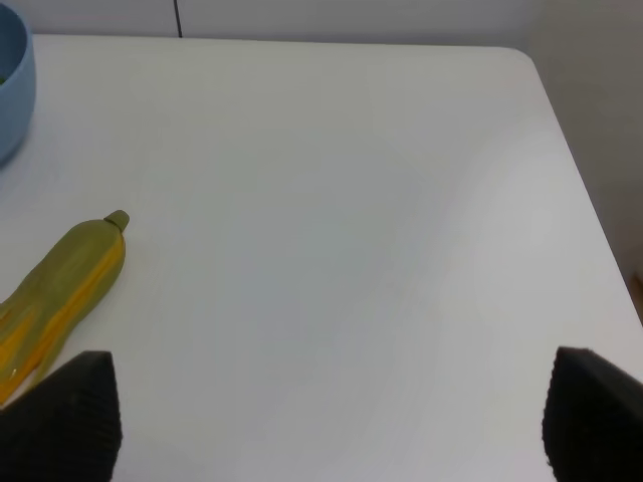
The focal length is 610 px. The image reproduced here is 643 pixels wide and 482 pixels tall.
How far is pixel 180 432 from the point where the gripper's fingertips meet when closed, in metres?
0.305

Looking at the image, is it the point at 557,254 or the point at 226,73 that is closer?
the point at 557,254

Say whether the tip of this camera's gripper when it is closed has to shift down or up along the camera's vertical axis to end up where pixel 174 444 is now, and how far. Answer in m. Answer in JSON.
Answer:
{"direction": "down", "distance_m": 0.098}

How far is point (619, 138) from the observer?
86.7 cm

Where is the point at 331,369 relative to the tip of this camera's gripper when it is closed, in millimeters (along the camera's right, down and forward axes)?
(3, 59, 308)

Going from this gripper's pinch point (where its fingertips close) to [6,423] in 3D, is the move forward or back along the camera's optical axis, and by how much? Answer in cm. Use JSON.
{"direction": "back", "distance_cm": 3.2}

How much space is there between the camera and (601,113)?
0.826 metres

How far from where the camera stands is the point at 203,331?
44.2 centimetres

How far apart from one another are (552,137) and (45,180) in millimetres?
467

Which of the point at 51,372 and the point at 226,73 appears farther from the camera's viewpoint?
the point at 226,73

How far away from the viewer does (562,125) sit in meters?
0.837

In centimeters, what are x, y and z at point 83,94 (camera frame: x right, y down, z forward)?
(-23.5, -14.4, 60.6)

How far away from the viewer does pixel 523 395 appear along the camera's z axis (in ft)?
1.384

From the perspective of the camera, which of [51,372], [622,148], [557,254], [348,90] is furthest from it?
[622,148]

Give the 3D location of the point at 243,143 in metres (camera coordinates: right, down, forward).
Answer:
(-0.075, -0.092, 0.573)

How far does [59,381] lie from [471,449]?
344mm

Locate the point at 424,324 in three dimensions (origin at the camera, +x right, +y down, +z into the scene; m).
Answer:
(0.075, 0.062, 0.455)

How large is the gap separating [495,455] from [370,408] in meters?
0.084

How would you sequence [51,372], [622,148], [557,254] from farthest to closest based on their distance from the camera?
[622,148], [557,254], [51,372]

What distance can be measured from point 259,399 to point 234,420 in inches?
0.84

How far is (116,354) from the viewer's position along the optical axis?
0.428m

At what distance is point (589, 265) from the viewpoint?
1.632 ft

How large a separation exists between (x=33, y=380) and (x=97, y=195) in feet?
0.578

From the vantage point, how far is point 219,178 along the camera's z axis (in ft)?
1.777

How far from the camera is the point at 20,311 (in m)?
0.408

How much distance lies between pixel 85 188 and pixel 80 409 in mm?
462

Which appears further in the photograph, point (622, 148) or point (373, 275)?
point (622, 148)
